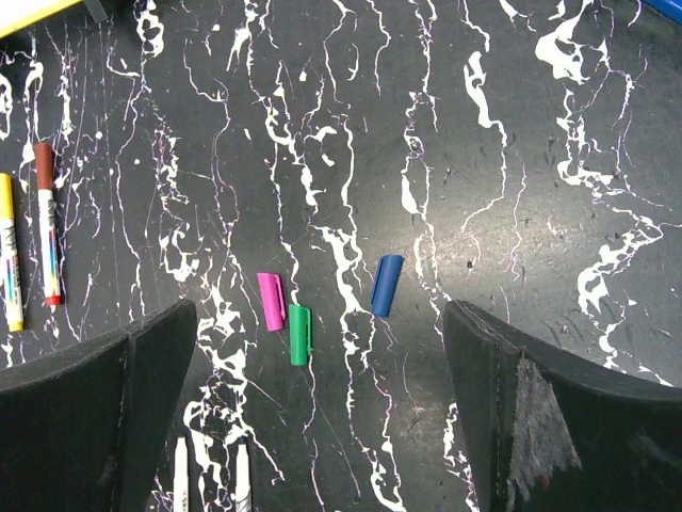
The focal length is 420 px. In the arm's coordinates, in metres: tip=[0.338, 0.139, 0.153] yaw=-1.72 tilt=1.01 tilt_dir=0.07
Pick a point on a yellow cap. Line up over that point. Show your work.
Yellow cap: at (5, 181)
Spot straight below the gripper: (387, 303)
Gap right in the picture: about -0.343 m
Gap up in the picture: about 0.105 m
Picture right, in the arm's axes = (cos(yaw), sin(yaw)) = (cos(-1.72), sin(-1.72)) = (-0.149, -0.989)
Picture up, in the arm's axes = (-sin(yaw), cos(yaw)) = (0.989, -0.149)
Move = gap right * picture right + gap up * picture up = -0.343 * (-0.149, -0.989) + 0.105 * (0.989, -0.149) = (0.155, 0.324) m
Goal = tip + move = (0.338, 0.139) + (0.155, 0.324) = (0.493, 0.463) m
Length of the move = sqrt(0.155^2 + 0.324^2) = 0.359 m
Already lined up (within 0.02 m)? 0.359 >= 0.02, so no
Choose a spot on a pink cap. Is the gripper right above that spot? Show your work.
Pink cap: at (269, 282)
Spot straight below the gripper: (387, 303)
Gap right in the picture: about -0.083 m
Gap up in the picture: about 0.014 m
Picture right, in the arm's axes = (cos(yaw), sin(yaw)) = (cos(-1.72), sin(-1.72)) = (-0.149, -0.989)
Picture up, in the arm's axes = (-sin(yaw), cos(yaw)) = (0.989, -0.149)
Move = gap right * picture right + gap up * picture up = -0.083 * (-0.149, -0.989) + 0.014 * (0.989, -0.149) = (0.026, 0.080) m
Goal = tip + move = (0.338, 0.139) + (0.026, 0.080) = (0.364, 0.219) m
Length of the move = sqrt(0.026^2 + 0.080^2) = 0.084 m
Lined up (within 0.02 m)? 0.084 >= 0.02, so no
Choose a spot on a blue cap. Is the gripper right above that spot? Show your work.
Blue cap: at (389, 267)
Spot straight below the gripper: (387, 303)
Gap right in the picture: about 0.002 m
Gap up in the picture: about 0.023 m
Picture right, in the arm's axes = (cos(yaw), sin(yaw)) = (cos(-1.72), sin(-1.72)) = (-0.149, -0.989)
Picture up, in the arm's axes = (-sin(yaw), cos(yaw)) = (0.989, -0.149)
Move = gap right * picture right + gap up * picture up = 0.002 * (-0.149, -0.989) + 0.023 * (0.989, -0.149) = (0.022, -0.005) m
Goal = tip + move = (0.338, 0.139) + (0.022, -0.005) = (0.360, 0.134) m
Length of the move = sqrt(0.022^2 + (-0.005)^2) = 0.023 m
Lined up (within 0.02 m)? 0.023 >= 0.02, so no
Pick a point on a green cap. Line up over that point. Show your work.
Green cap: at (299, 315)
Spot straight below the gripper: (387, 303)
Gap right in the picture: about -0.060 m
Gap up in the picture: about -0.009 m
Picture right, in the arm's axes = (cos(yaw), sin(yaw)) = (cos(-1.72), sin(-1.72)) = (-0.149, -0.989)
Picture up, in the arm's axes = (-sin(yaw), cos(yaw)) = (0.989, -0.149)
Move = gap right * picture right + gap up * picture up = -0.060 * (-0.149, -0.989) + (-0.009) * (0.989, -0.149) = (0.000, 0.061) m
Goal = tip + move = (0.338, 0.139) + (0.000, 0.061) = (0.338, 0.200) m
Length of the move = sqrt(0.000^2 + 0.061^2) = 0.061 m
Already lined up (within 0.02 m)? 0.061 >= 0.02, so no
